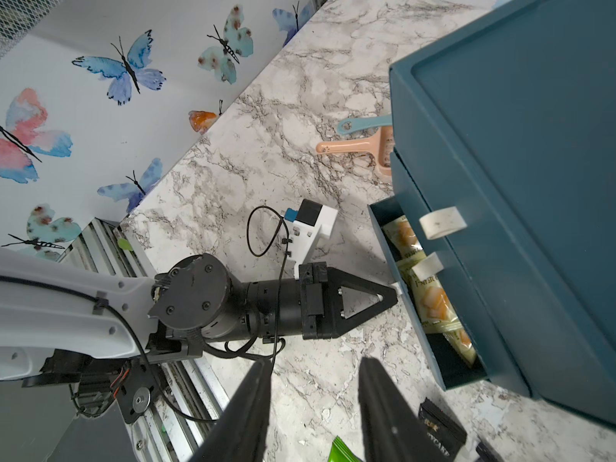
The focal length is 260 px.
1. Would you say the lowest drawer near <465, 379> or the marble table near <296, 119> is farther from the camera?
the marble table
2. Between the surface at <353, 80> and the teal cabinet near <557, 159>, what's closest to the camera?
the teal cabinet near <557, 159>
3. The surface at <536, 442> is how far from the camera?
9.4 inches
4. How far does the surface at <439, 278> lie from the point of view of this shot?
9.7 inches
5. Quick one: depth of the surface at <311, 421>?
12.0 inches
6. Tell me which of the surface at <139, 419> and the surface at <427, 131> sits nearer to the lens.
the surface at <427, 131>
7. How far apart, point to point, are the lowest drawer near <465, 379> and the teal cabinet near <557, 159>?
7.7 inches
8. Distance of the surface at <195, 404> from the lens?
14.0 inches
